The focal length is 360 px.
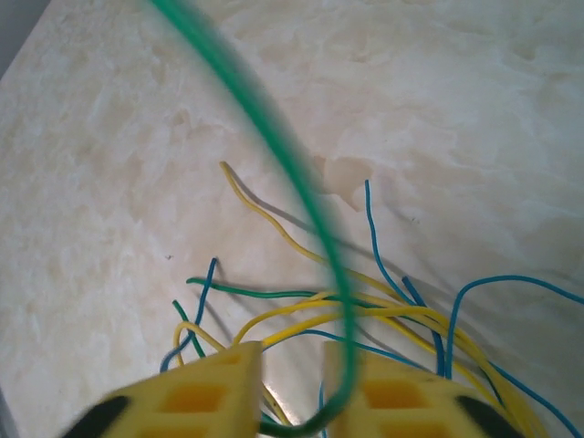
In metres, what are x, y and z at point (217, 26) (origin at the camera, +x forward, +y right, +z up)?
(0.291, -0.061, 0.160)

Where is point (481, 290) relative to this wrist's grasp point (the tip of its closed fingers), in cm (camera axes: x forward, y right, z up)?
(6.1, 8.1, 0.6)

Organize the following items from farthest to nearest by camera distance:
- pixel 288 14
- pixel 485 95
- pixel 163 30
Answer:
pixel 163 30 > pixel 288 14 > pixel 485 95

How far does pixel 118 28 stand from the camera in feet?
1.20

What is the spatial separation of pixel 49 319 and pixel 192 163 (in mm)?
172

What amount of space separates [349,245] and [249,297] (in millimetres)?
65

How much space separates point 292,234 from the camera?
0.673ft

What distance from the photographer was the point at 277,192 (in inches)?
8.59

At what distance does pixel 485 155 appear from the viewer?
169 millimetres

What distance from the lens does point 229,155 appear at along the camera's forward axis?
0.24 metres

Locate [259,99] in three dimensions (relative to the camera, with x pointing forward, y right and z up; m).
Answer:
(0.245, -0.022, 0.084)

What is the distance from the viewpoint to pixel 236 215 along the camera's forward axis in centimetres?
22.7

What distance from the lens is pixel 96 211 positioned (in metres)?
0.30

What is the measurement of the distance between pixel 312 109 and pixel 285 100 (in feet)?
0.08

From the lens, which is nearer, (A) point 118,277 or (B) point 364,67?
(B) point 364,67

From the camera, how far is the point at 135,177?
284 mm

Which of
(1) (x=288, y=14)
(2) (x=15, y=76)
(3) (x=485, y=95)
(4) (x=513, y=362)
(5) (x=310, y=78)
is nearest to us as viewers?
(4) (x=513, y=362)

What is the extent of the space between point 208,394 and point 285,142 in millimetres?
175

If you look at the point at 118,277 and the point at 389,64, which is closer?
the point at 389,64

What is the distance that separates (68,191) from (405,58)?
299 millimetres

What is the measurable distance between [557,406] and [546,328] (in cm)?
2.8

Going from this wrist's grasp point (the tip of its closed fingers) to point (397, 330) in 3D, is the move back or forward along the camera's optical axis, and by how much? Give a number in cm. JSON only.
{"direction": "forward", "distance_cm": 7.2}

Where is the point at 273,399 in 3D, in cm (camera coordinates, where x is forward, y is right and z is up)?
(18.5, -1.0, -9.1)

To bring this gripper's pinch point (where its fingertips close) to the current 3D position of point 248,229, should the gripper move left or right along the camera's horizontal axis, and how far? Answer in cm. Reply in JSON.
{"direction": "left", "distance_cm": 2.7}

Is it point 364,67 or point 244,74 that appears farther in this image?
point 244,74

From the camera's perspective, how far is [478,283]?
0.511ft

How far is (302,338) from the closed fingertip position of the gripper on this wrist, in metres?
0.10
